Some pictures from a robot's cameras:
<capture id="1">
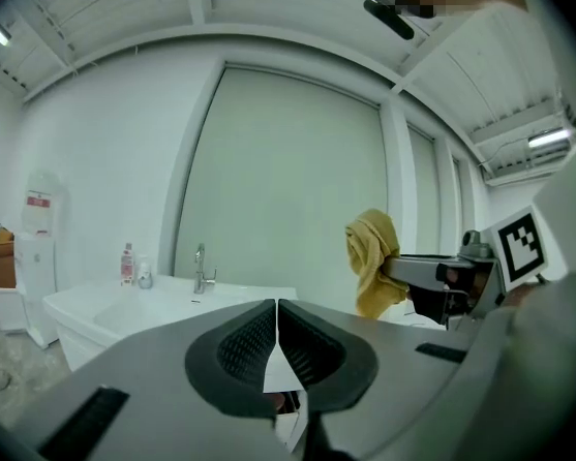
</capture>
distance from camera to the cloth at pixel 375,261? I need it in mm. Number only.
185
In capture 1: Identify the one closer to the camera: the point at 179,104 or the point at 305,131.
point at 179,104
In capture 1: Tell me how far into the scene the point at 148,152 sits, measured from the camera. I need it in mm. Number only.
635
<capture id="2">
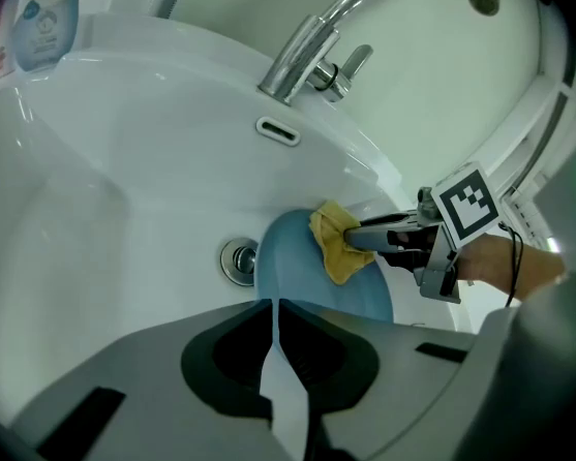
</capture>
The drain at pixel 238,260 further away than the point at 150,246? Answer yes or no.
Yes.
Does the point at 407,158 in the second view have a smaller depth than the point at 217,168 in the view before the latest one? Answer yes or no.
Yes.
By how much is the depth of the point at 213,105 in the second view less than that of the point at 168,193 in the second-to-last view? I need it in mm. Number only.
579
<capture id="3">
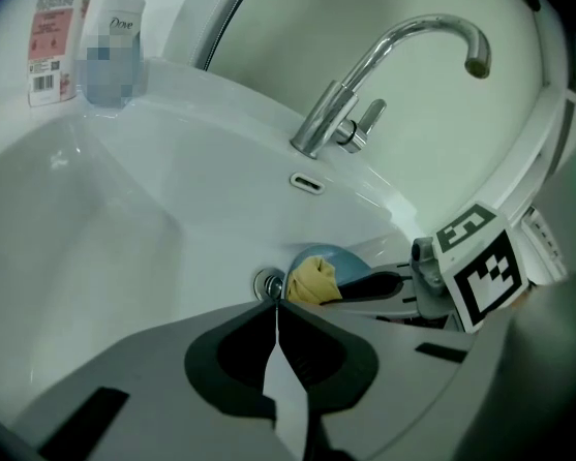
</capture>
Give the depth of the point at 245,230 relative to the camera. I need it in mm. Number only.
218
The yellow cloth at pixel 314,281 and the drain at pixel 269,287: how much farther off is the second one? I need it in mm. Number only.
36
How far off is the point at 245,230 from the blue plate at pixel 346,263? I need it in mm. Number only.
213
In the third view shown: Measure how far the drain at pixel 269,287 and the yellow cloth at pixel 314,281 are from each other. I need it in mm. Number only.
69
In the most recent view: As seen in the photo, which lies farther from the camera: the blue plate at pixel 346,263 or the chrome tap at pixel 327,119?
blue plate
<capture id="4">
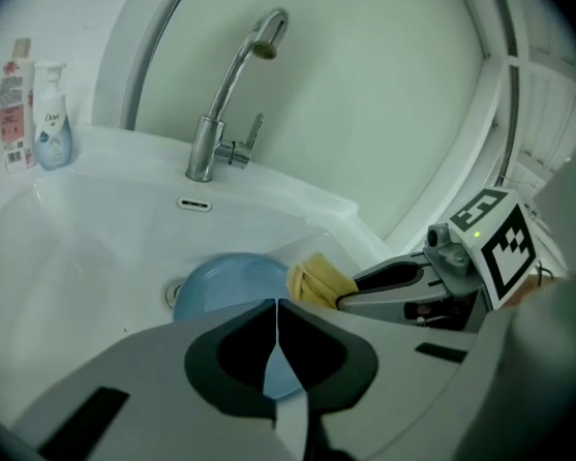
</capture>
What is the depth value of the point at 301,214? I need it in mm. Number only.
334
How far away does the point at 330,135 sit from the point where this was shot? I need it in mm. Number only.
461
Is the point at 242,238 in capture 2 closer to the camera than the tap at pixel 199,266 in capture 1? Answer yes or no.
Yes.
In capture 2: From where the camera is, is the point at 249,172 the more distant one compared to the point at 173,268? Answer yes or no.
Yes.
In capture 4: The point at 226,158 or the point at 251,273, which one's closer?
point at 226,158
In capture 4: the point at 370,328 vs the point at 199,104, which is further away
point at 199,104
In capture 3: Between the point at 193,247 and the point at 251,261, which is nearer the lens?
point at 193,247
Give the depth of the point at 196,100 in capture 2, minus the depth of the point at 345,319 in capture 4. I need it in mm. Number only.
20
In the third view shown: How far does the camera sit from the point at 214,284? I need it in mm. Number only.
171
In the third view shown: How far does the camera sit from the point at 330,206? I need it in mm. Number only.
239
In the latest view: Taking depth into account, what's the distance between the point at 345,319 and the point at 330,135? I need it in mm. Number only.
538
